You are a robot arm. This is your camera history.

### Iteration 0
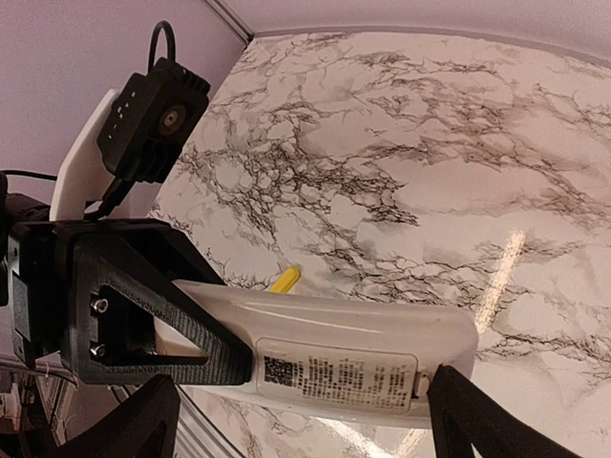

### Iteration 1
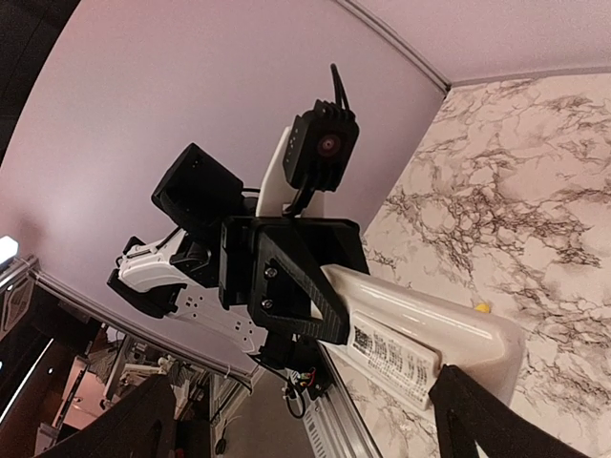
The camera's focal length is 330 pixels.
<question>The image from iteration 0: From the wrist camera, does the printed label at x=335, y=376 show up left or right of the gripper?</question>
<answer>right</answer>
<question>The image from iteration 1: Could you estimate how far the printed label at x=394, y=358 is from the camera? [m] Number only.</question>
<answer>0.118</answer>
